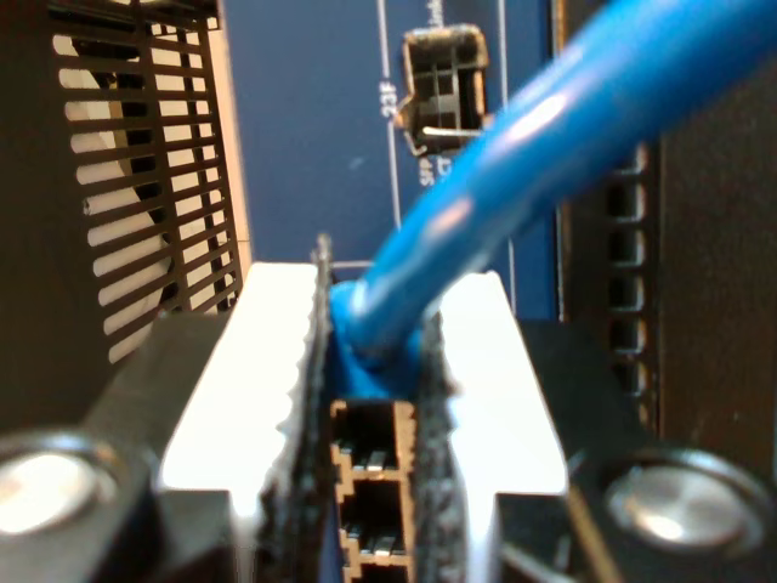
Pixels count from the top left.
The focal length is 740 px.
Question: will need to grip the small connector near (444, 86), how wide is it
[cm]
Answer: I'd put it at 1.0 centimetres.

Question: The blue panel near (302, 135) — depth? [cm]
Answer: Maybe 10.3 centimetres.

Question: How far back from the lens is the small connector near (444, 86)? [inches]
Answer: I'd estimate 3.9 inches.

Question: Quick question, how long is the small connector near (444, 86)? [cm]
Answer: About 1.6 centimetres, I think.

